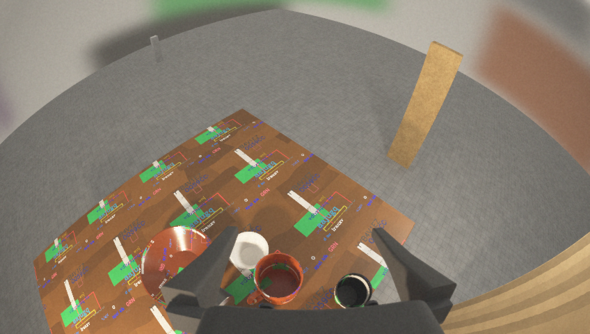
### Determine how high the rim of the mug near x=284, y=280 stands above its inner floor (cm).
9.1 centimeters

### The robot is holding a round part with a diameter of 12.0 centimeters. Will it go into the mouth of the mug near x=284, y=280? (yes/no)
no

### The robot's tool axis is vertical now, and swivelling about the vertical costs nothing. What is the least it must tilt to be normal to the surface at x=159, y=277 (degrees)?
40°

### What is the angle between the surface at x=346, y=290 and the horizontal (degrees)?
0°

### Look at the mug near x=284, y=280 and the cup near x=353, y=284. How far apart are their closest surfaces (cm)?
6.2 centimeters

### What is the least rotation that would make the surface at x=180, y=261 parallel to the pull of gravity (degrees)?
90°

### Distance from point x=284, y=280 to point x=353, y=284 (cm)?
14.1 centimeters

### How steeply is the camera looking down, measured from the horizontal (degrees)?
49°

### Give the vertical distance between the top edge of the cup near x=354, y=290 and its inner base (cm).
6.2 centimeters

